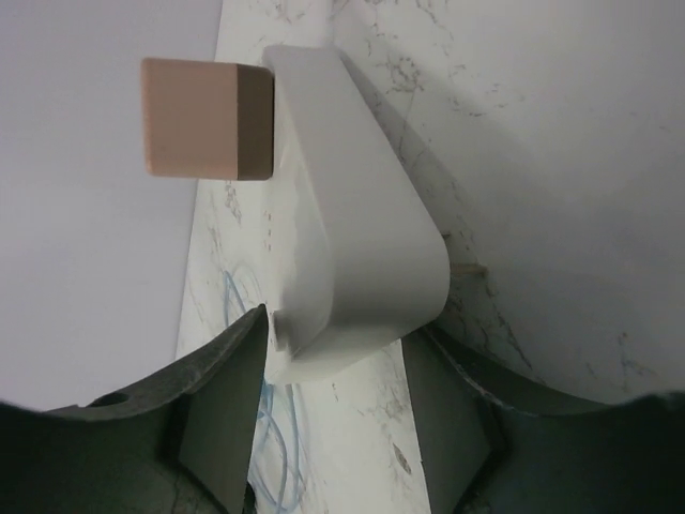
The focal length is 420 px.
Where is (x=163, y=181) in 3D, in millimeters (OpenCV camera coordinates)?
(-192, -83, 450)

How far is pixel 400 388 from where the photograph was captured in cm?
16.3

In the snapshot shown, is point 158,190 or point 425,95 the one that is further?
point 158,190

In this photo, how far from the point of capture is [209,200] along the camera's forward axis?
0.420 meters

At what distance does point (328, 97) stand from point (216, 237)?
0.954ft

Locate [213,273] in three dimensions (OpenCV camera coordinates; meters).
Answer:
(-0.132, 0.016, 0.435)

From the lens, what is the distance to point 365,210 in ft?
0.352

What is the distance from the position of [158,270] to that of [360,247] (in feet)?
1.746

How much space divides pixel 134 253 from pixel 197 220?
0.109 m

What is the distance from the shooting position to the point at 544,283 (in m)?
0.105

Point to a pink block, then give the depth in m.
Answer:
[203, 117], 0.143 m

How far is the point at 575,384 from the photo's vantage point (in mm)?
100

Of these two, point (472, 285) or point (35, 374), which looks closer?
point (472, 285)

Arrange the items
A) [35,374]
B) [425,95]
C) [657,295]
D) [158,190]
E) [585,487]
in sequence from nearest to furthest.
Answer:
1. [585,487]
2. [657,295]
3. [425,95]
4. [158,190]
5. [35,374]

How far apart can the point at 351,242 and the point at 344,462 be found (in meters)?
0.155

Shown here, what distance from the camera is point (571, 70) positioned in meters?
0.095

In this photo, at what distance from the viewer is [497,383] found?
0.263 feet

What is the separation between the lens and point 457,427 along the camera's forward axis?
76mm
